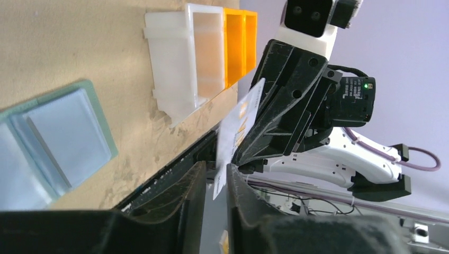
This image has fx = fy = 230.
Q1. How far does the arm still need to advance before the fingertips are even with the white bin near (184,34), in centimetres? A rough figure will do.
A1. 21

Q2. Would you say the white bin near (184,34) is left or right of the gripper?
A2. left

